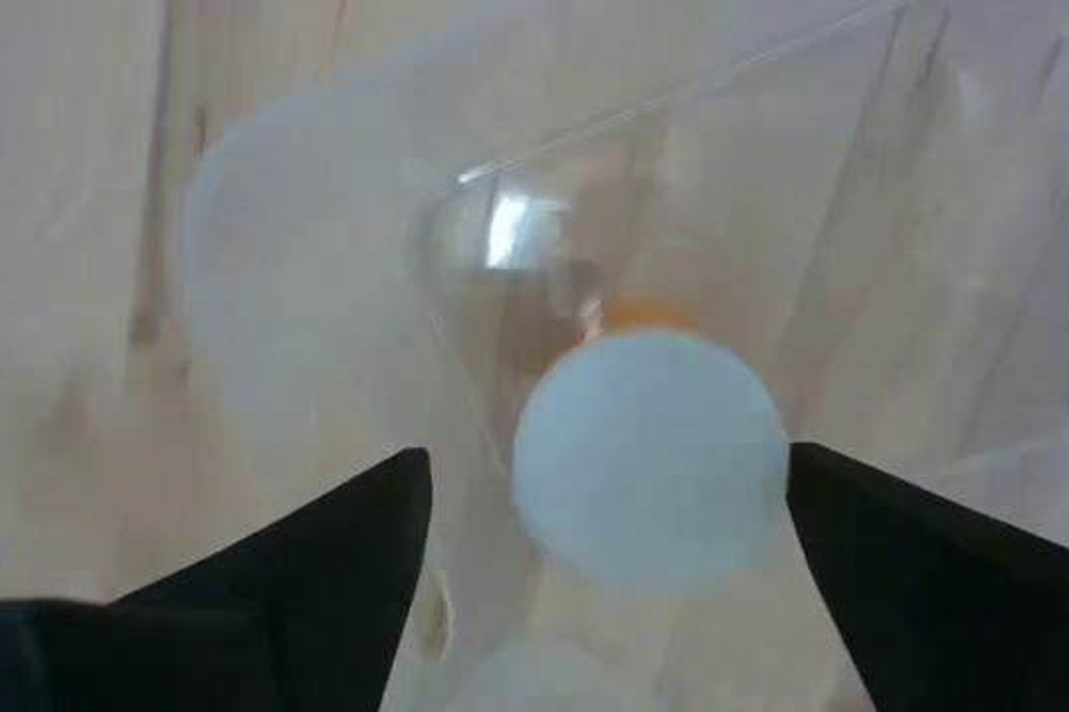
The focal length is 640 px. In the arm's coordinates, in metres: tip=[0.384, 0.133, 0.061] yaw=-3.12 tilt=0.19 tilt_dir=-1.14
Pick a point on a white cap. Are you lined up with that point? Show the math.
White cap: at (650, 465)
Spot straight below the gripper: (605, 473)
Gap right in the picture ≈ 0.006 m
Gap up in the picture ≈ 0.007 m
Picture right, in the arm's axes = (cos(yaw), sin(yaw)) = (cos(-3.12), sin(-3.12)) = (-1.000, -0.022)
Picture up, in the arm's axes = (-sin(yaw), cos(yaw)) = (0.022, -1.000)
Move = gap right × picture right + gap up × picture up = 0.006 × (-1.000, -0.022) + 0.007 × (0.022, -1.000) = (-0.006, -0.007) m
New position = tip + move = (0.384, 0.133) + (-0.006, -0.007) = (0.378, 0.126) m
Distance to move = √((-0.006)² + (-0.007)²) = 0.009 m
Lined up (within 0.02 m)? 0.009 < 0.02, so yes
